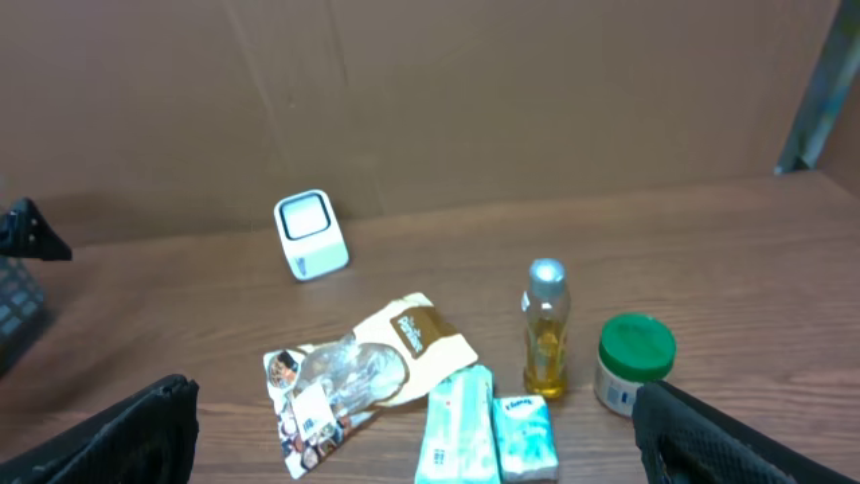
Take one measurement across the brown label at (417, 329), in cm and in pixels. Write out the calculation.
Physical size ≈ 5.2 cm
Edges: (402, 339), (438, 316)
Size in pixels = √((438 − 402)² + (339 − 316)²) = 43 px
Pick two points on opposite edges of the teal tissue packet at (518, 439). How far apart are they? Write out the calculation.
Physical size ≈ 5.0 cm
Edges: (497, 443), (551, 435)
Size in pixels = √((551 − 497)² + (443 − 435)²) = 55 px
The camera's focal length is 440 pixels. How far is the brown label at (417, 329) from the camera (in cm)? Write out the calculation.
Distance from the camera = focal length × physical size ÷ size in pixels = 440 × 5.2 ÷ 43 = 53.2 cm
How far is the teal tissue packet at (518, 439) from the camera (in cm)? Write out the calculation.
Distance from the camera = focal length × physical size ÷ size in pixels = 440 × 5.0 ÷ 55 = 40.0 cm
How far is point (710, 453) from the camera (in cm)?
7.1
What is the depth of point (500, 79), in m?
0.639
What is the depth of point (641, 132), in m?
0.671
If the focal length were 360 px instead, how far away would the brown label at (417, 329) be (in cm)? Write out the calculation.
Distance from the camera = focal length × physical size ÷ size in pixels = 360 × 5.2 ÷ 43 = 43.5 cm
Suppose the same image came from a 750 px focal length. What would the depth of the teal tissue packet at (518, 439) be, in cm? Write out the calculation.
Distance from the camera = focal length × physical size ÷ size in pixels = 750 × 5.0 ÷ 55 = 68.2 cm
